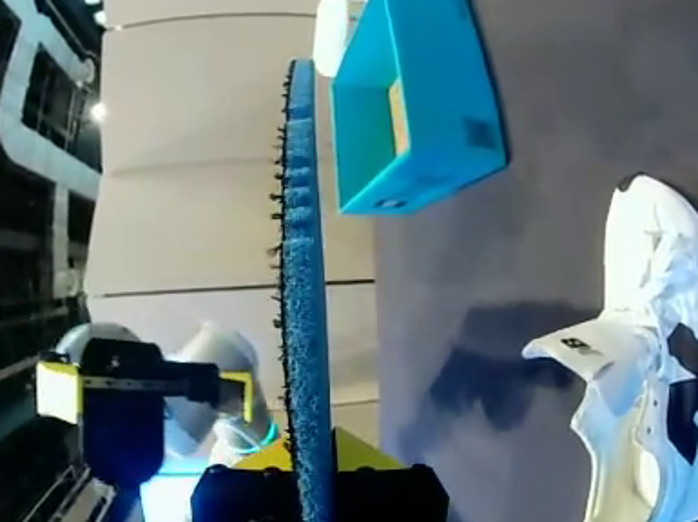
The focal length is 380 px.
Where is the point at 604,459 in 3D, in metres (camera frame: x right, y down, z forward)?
(0.197, 0.143, 0.211)

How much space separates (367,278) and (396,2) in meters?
1.424

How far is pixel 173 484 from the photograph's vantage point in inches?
65.87

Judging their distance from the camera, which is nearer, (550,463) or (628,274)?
(628,274)

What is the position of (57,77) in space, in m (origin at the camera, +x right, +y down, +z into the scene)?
(-4.273, -2.906, 3.994)

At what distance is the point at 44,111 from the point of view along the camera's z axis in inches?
152.78

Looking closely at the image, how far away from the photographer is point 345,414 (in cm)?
200.2

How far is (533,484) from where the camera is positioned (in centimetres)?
38.4

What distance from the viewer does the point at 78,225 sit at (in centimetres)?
491.7

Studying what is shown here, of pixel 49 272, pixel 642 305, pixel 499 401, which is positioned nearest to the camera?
pixel 642 305

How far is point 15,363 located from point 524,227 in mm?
5577

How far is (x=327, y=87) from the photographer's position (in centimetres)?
187.1

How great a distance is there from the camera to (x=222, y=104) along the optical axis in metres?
1.746

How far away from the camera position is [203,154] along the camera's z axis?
180.0 centimetres

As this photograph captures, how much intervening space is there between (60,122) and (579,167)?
21.079 feet

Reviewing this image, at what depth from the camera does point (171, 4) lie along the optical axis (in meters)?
1.487

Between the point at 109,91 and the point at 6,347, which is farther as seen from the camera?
the point at 6,347

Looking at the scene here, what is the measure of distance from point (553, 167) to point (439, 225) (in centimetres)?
29.4

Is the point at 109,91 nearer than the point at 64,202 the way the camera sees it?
Yes

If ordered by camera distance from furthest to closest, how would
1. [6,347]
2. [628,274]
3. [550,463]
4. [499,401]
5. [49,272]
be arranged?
[49,272] > [6,347] > [499,401] > [550,463] > [628,274]

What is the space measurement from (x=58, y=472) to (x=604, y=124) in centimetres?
649.7

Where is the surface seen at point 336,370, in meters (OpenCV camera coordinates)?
(-0.060, 0.551, 1.868)

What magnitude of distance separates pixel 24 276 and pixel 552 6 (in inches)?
226.50
